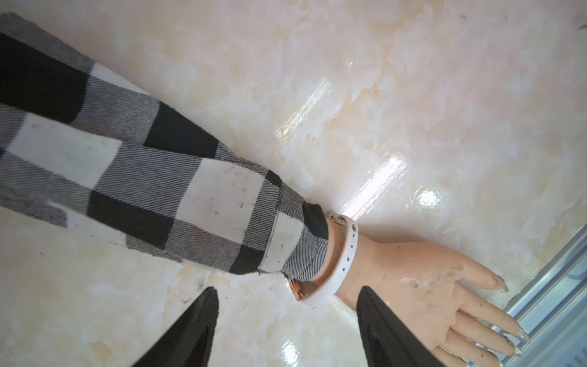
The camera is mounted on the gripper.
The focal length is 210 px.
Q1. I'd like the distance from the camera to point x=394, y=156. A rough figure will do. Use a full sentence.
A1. Point x=394, y=156 sits 17 centimeters from the camera.

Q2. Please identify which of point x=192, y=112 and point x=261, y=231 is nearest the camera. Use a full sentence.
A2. Of point x=192, y=112 and point x=261, y=231, the shallower in depth is point x=261, y=231.

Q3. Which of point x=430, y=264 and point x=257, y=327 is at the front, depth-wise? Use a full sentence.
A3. Between point x=430, y=264 and point x=257, y=327, the one that comes first in depth is point x=430, y=264.

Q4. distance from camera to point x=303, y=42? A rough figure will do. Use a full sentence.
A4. Point x=303, y=42 lies at roughly 15 centimeters from the camera.

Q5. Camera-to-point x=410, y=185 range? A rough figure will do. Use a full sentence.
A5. Seen from the camera, point x=410, y=185 lies at a depth of 18 centimeters.

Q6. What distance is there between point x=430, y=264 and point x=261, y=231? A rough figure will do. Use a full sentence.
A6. The 3D distance between point x=430, y=264 and point x=261, y=231 comes to 13 centimeters.

